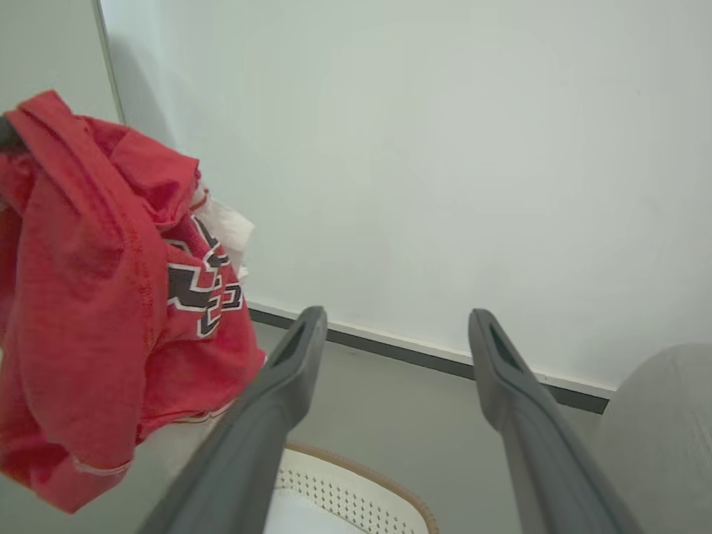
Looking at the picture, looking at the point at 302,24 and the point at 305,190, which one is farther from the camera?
the point at 305,190

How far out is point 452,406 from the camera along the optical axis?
0.74 m

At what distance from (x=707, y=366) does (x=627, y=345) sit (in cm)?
30.1

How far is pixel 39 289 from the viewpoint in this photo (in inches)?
8.11

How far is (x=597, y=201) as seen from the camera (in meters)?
0.55

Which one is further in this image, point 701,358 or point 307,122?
point 307,122

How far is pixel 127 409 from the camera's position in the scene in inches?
8.84

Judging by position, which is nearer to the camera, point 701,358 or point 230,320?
point 230,320

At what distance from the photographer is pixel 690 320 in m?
0.53

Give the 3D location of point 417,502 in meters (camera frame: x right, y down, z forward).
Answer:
(0.071, 0.285, 0.407)

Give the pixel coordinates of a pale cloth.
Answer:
(299, 520)

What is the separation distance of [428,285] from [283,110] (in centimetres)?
48.3

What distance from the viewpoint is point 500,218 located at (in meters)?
0.65

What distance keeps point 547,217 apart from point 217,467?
66.1cm

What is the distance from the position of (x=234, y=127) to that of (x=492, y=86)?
592mm

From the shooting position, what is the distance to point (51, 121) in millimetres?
205

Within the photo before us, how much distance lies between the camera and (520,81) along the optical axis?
56.1cm

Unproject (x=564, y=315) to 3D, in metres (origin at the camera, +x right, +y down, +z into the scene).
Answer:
(0.398, 0.091, 0.642)
